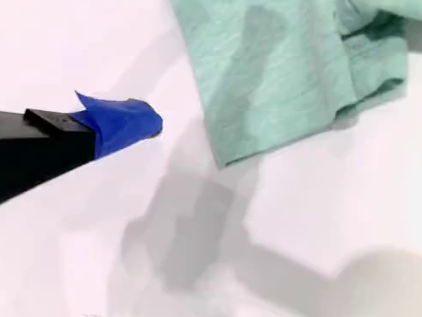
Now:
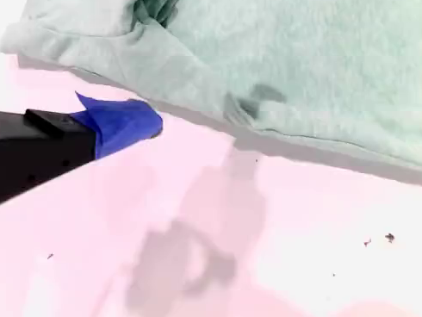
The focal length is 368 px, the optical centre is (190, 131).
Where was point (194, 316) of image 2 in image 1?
out of view
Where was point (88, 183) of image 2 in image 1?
[264, 221]
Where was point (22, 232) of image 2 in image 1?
[151, 276]
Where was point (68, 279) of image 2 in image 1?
out of view
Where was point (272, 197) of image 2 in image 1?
out of view
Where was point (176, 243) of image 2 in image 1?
out of view
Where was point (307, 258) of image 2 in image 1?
out of view
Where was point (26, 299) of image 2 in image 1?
out of view
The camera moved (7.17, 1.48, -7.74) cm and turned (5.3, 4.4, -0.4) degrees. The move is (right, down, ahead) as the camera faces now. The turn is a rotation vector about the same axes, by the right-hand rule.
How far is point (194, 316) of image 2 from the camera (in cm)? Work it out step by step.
In image 1: out of view, so can't triangulate
Depth ≈ 16.0 cm
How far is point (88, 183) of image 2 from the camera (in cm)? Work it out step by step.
In image 1: (264, 221)
Lens distortion: too large to triangulate
Depth ≈ 20.4 cm
